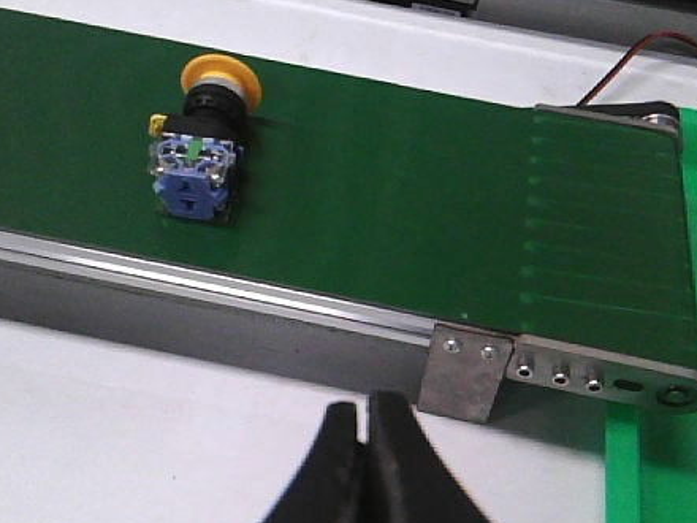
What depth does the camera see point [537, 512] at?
The camera is 13.5 inches from point [537, 512].
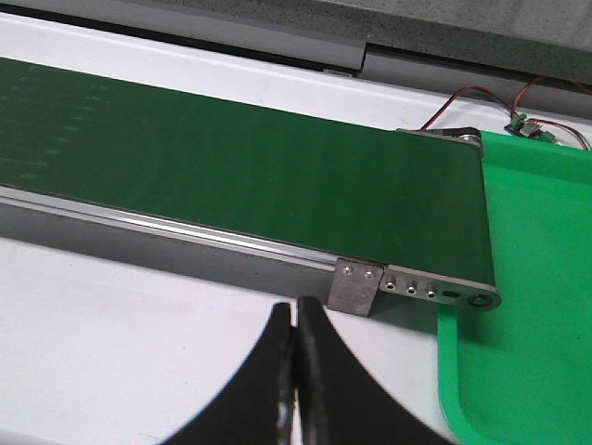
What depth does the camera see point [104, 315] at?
The camera is 13.9 inches from point [104, 315].
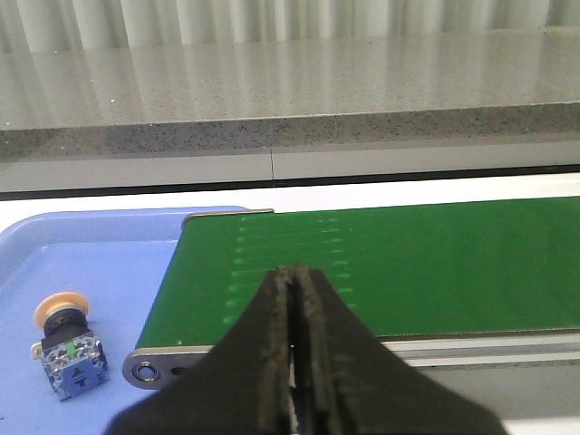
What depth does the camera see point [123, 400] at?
The camera is 11.8 inches from point [123, 400].
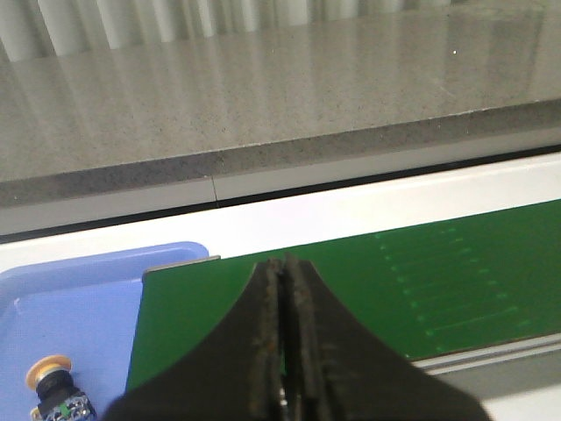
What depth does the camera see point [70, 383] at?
The camera is 14.9 inches from point [70, 383].
